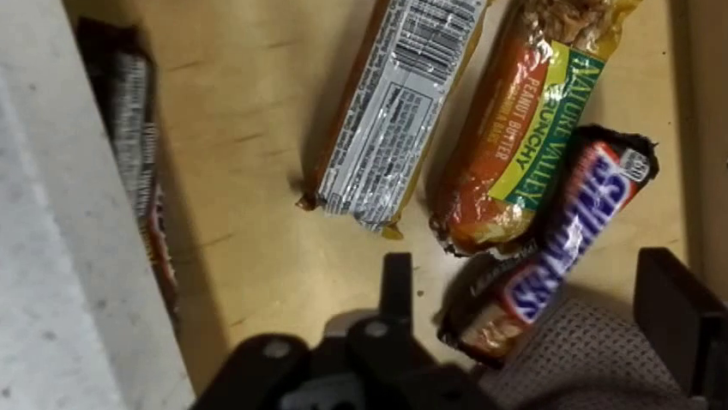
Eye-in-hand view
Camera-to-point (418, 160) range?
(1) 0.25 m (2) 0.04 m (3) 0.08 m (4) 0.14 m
1
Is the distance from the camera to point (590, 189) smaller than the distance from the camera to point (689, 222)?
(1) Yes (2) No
1
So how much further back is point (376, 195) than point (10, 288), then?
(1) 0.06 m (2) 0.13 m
2
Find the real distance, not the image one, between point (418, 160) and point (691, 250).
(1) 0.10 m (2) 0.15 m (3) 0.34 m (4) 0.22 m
2
